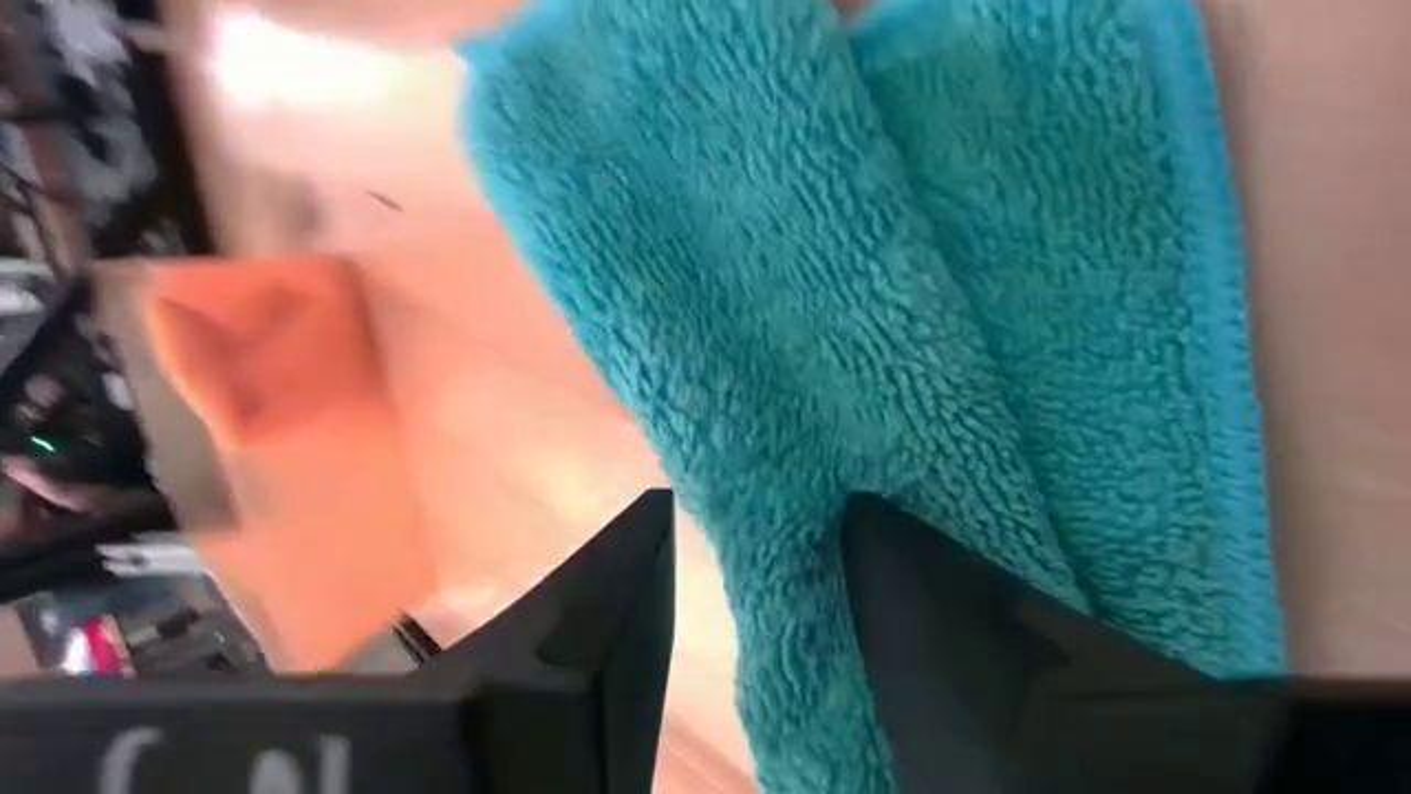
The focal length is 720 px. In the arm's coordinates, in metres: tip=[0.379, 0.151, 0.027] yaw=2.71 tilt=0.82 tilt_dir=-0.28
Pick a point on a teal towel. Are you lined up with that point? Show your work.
Teal towel: pixel (761, 640)
Where the gripper would land if lowered vertically: (776, 520)
Error right in the image ≈ 0.004 m
Error up in the image ≈ -0.018 m
Image right, in the arm's axes = (cos(yaw), sin(yaw)) = (cos(2.71), sin(2.71)) = (-0.908, 0.418)
Image up, in the arm's axes = (-sin(yaw), cos(yaw)) = (-0.418, -0.908)
Move = error right × image right + error up × image up = 0.004 × (-0.908, 0.418) + (-0.018) × (-0.418, -0.908) = (0.004, 0.018) m
New position = tip + move = (0.379, 0.151) + (0.004, 0.018) = (0.383, 0.169) m
Length of the move = √(0.004² + 0.018²) = 0.018 m
Lined up (within 0.02 m)? 0.018 < 0.02, so yes
